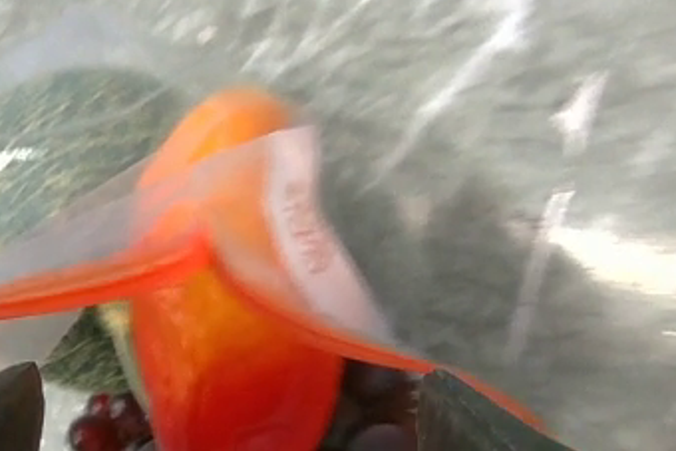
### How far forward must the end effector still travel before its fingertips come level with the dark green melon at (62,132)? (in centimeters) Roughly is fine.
approx. 11 cm

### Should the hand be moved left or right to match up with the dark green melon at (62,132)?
left

